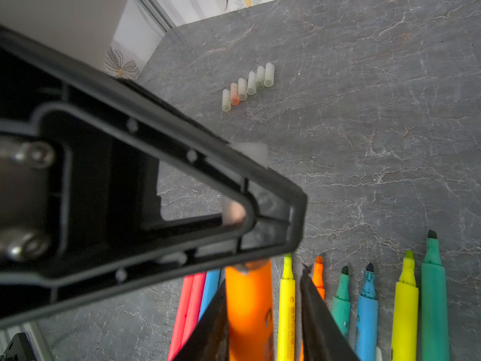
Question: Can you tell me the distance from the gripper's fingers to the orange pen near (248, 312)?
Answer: 2.3 centimeters

